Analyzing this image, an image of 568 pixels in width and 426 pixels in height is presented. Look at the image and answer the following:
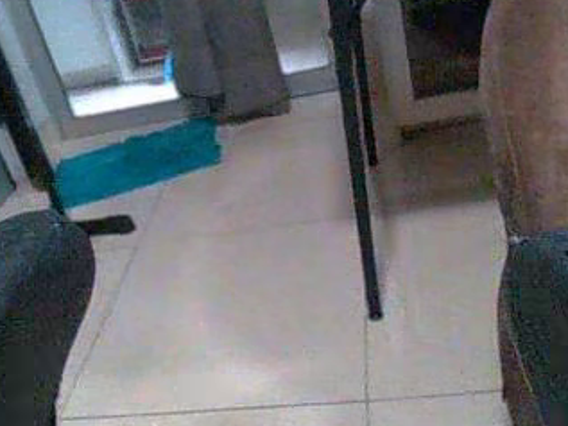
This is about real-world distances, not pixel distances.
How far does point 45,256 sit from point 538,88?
2.050 ft

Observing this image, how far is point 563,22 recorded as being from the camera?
0.68 meters

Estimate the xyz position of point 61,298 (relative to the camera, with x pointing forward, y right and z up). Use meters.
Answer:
(0.091, -0.028, -0.011)

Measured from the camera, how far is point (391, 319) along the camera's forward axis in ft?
4.22

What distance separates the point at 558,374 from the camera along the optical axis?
0.300 ft

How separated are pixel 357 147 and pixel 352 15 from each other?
0.685 feet

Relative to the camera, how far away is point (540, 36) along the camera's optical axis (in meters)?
0.67

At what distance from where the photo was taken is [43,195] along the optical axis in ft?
6.23

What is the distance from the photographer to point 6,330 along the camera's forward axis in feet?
0.22

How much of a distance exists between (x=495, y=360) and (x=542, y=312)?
1129 millimetres

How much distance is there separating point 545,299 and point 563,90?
59.8 cm

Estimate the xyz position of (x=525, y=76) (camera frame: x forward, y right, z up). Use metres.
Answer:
(0.656, 0.212, 0.121)

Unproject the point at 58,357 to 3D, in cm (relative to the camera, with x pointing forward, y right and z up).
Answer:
(8.3, -2.6, -1.6)

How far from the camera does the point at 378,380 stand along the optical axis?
1.18 metres

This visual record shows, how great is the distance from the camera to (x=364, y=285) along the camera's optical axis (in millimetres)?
1273

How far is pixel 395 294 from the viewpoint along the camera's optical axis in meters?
1.34
